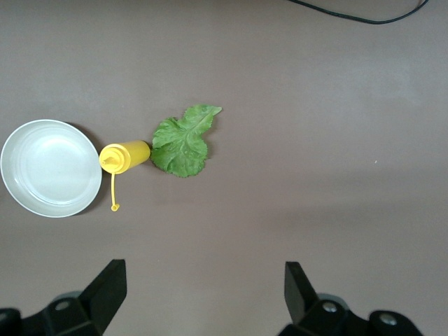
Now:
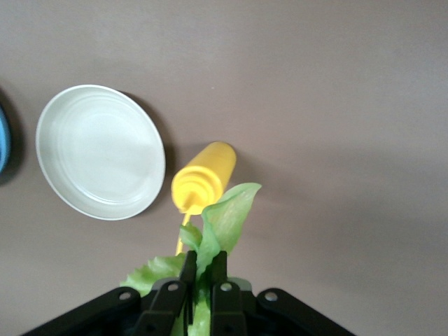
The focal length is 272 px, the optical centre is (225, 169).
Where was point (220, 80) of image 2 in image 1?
[126, 100]
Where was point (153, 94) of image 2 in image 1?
[83, 119]
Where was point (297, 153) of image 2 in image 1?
[187, 135]
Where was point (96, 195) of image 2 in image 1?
[54, 202]
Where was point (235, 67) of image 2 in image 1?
[133, 90]
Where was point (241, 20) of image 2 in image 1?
[130, 61]
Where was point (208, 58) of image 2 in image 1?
[115, 88]
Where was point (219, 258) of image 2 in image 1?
on the gripper
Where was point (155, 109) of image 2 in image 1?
[87, 128]
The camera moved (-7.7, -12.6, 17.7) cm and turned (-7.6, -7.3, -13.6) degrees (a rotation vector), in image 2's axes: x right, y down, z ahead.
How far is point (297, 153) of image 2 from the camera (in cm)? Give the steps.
Match in image 1: (187, 135)
Lens distortion: small
Without the rotation = (187, 135) rotated by (7.6, 7.3, 13.6) degrees = (235, 94)
Shift in x = 235 - 297 = -62 px
Pixels from centre = 235 - 225 = 10 px
Depth = (focal length * move right - pixels from centre * move ahead) / shift = (272 * (-7.7) - 10 * 17.7) / (-62) = (-2094.4 - 177) / (-62) = -2271.4 / (-62) = 36.6 cm
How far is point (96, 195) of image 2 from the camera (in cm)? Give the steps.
Match in image 1: (54, 202)
Lens distortion: small
Without the rotation = (54, 202) rotated by (7.6, 7.3, 13.6) degrees = (100, 131)
Shift in y = 131 - 195 = -64 px
Pixels from centre = 131 - 169 = -38 px
Depth = (focal length * move down - pixels from centre * move ahead) / shift = (272 * (-12.6) - (-38) * 17.7) / (-64) = (-3427.2 - (-672.6)) / (-64) = -2754.6 / (-64) = 43.0 cm
